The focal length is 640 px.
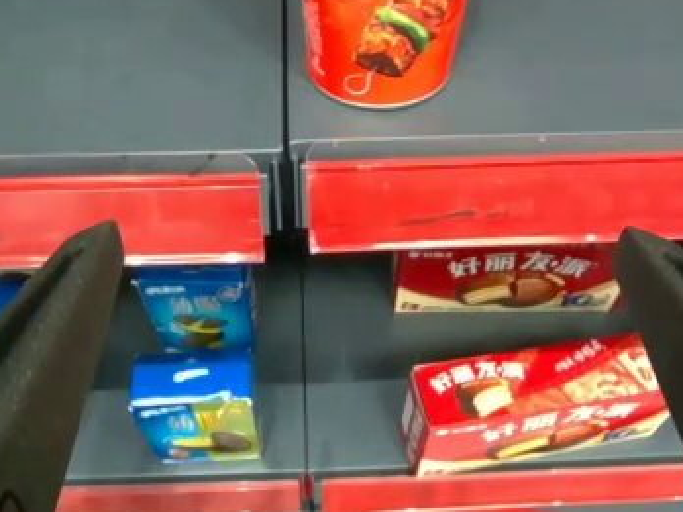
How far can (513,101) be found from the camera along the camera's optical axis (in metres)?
0.302

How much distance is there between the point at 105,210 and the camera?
0.895 ft

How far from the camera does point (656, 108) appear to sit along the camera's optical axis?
300mm

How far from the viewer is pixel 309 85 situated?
0.990 ft

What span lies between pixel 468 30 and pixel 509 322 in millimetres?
412

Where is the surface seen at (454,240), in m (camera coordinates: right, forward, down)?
(0.053, 0.305, -0.007)

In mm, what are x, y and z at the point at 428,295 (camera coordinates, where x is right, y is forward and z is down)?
(89, 668, 41)

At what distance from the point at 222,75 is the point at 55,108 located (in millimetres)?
77

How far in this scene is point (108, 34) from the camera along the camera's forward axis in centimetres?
32.1

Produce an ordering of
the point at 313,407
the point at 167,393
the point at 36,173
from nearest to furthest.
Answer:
the point at 36,173 < the point at 167,393 < the point at 313,407

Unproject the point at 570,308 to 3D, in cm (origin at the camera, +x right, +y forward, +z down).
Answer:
(24.4, 69.2, 5.7)

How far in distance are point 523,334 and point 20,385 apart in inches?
25.21

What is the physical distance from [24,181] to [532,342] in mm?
538

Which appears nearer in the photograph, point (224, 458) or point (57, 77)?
point (57, 77)

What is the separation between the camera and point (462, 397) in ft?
1.729

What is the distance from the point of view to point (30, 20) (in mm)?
327

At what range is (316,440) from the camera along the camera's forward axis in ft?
1.982

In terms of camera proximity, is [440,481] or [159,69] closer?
[159,69]

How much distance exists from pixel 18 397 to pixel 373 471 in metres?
0.544

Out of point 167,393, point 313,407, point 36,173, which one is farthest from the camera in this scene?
point 313,407

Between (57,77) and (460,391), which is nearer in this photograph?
(57,77)

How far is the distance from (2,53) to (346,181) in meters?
0.184

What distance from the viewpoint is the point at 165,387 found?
1.671 ft
